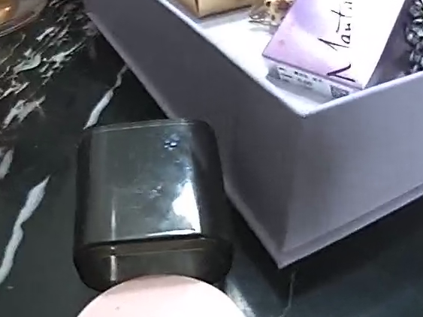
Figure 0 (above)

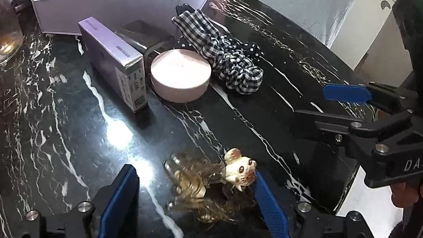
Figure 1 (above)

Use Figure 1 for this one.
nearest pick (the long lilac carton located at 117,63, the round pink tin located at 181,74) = The long lilac carton.
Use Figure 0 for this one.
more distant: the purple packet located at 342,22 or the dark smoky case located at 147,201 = The purple packet.
